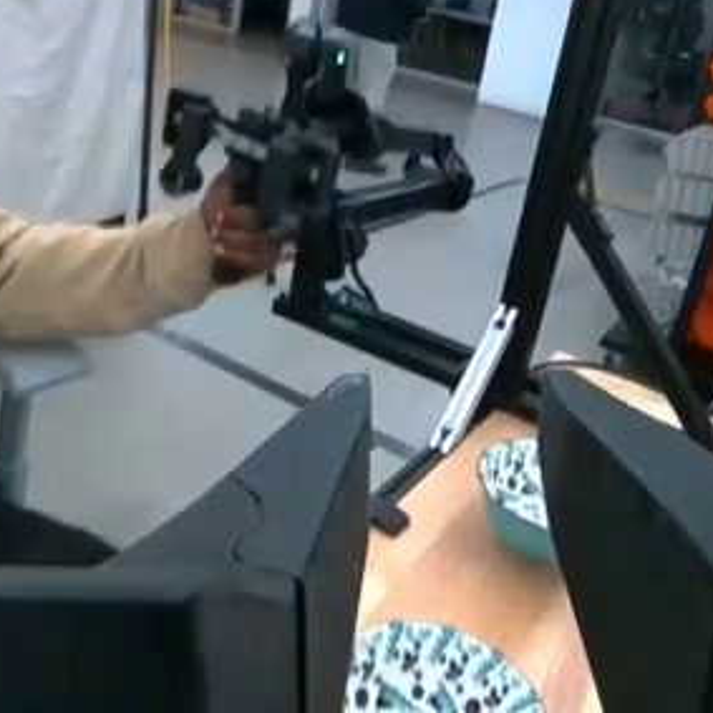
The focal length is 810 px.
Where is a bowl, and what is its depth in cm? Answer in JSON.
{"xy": [507, 464], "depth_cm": 64.0}
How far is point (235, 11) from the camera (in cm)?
530.9
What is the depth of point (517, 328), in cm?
78.7
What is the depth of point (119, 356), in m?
2.41
